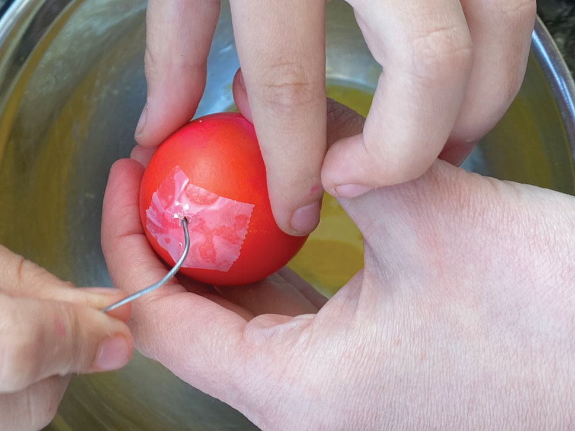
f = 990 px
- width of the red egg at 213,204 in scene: 5 cm
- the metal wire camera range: 25 cm
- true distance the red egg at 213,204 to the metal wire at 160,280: 3 cm
